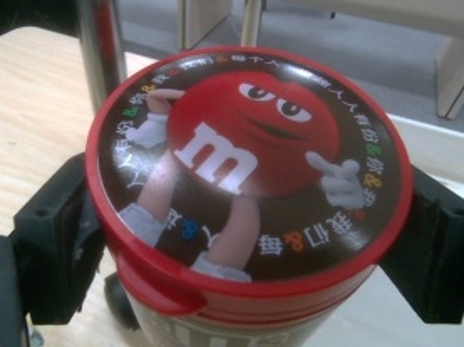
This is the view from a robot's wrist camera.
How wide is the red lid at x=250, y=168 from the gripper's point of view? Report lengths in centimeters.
6.4
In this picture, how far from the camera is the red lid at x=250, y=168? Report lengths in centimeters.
7.2
